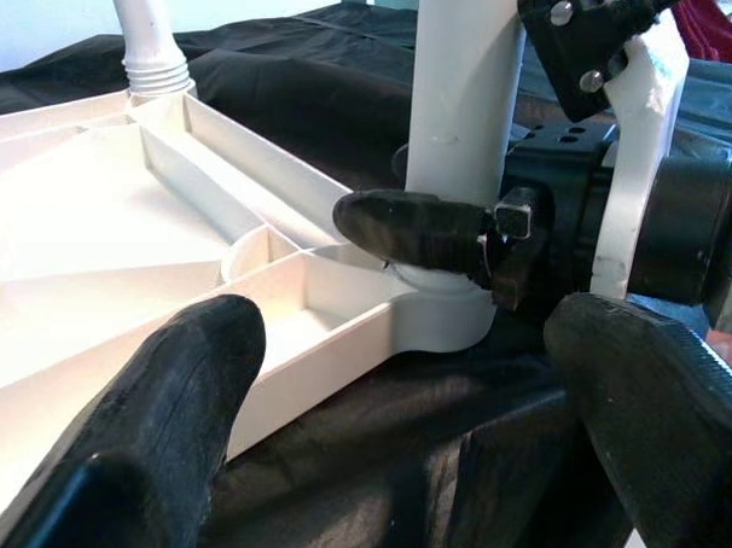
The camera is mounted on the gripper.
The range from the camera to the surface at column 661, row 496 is 6.8 cm.
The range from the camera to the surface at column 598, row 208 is 14.6 cm.
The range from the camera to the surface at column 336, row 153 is 33.3 cm.
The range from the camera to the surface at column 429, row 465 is 15.6 cm.
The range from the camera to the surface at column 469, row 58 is 14.5 cm.
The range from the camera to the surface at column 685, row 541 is 6.4 cm.
